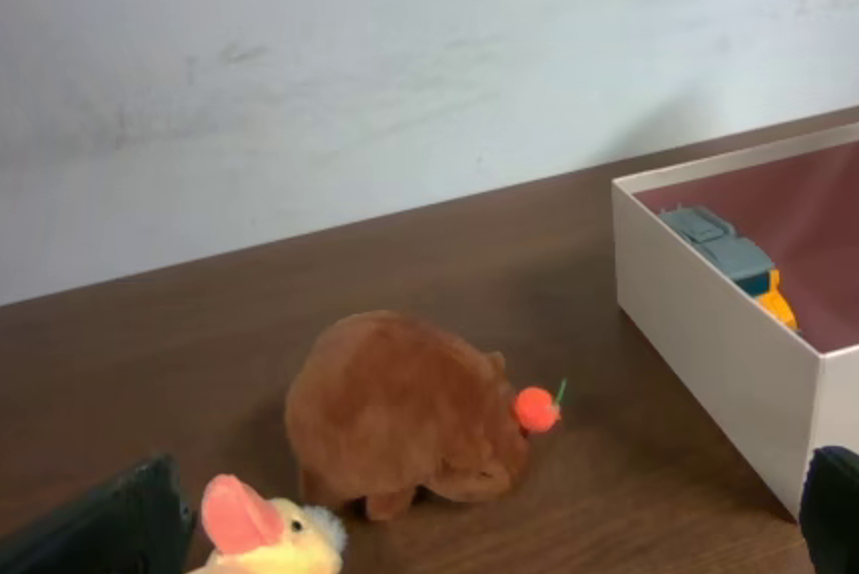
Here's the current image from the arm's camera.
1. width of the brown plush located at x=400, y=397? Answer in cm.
10.4 cm
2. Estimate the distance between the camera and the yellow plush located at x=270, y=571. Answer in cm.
24.1 cm
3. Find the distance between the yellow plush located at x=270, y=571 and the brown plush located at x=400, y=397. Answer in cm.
8.2 cm
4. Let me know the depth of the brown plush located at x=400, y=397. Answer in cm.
28.3 cm
